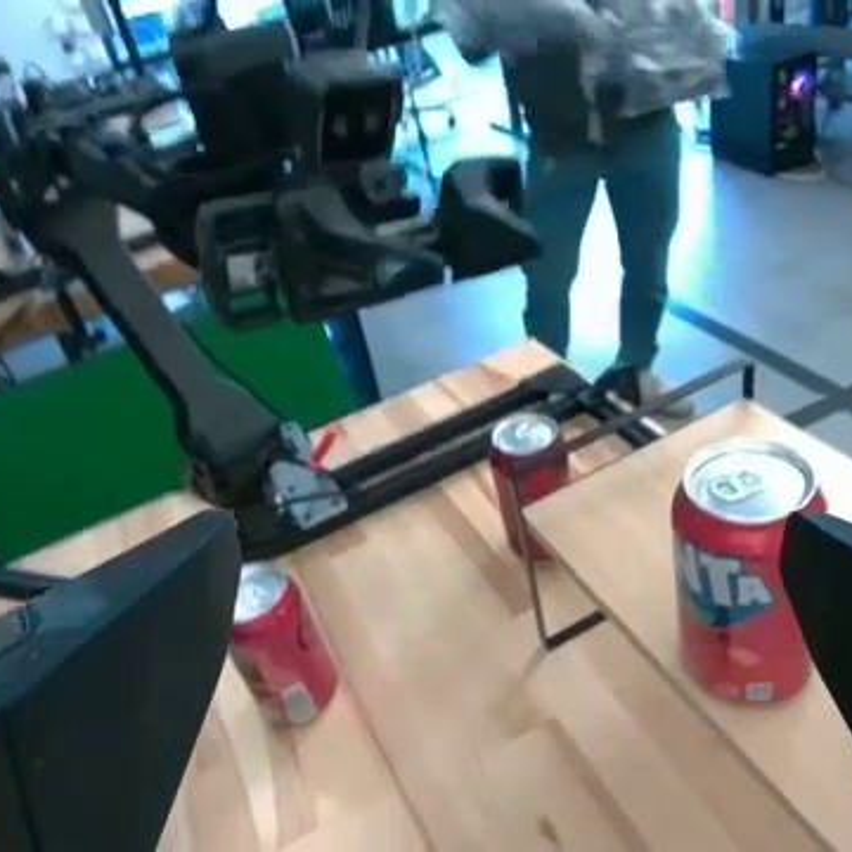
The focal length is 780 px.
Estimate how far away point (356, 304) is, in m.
0.359
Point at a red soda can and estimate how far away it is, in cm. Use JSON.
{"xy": [749, 483], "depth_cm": 32.9}
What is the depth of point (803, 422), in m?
2.039
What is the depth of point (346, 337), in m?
2.111
